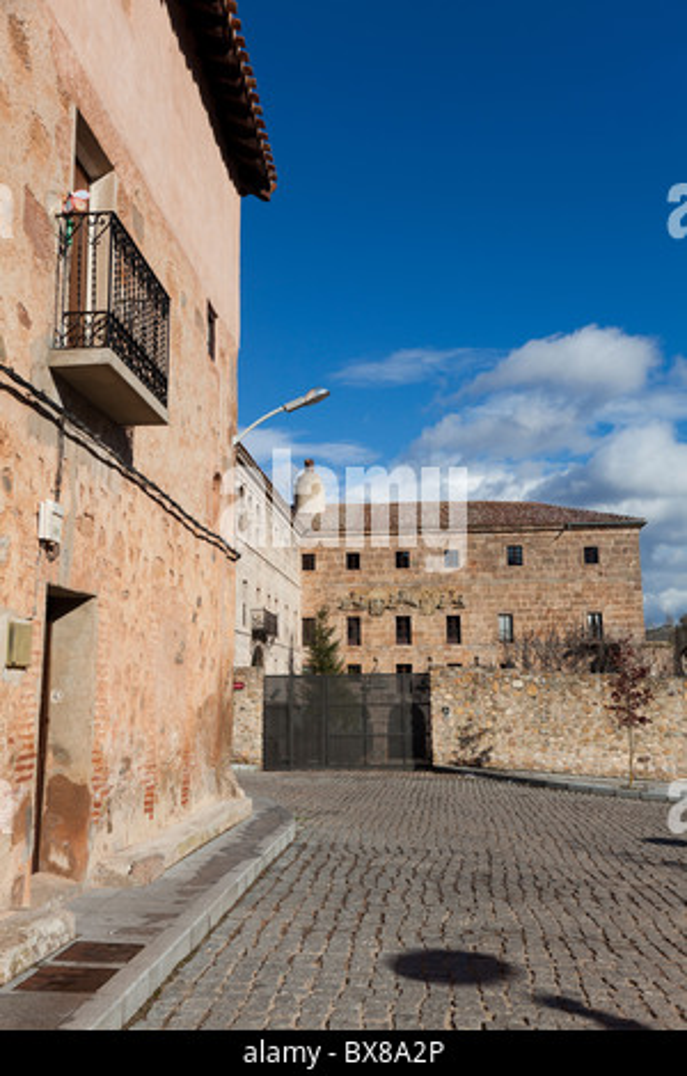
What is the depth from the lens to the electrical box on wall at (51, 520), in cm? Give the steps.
Opposite edges: (51, 500), (50, 545)
Real size across the line of sight ≈ 29.3 cm
Size in the image = √((51 - 50)² + (545 - 500)²) = 45 px
Focal length ≈ 890 px
Distance from the camera = focal length · real size / size in the image = 890 · 29.3 / 45 = 579.5 cm
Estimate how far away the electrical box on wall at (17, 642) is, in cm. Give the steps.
Opposite edges: (21, 620), (19, 670)
Real size across the line of sight ≈ 30.2 cm
Size in the image = √((21 - 19)² + (670 - 620)²) = 50 px
Distance from the camera = focal length · real size / size in the image = 890 · 30.2 / 50 = 537.6 cm
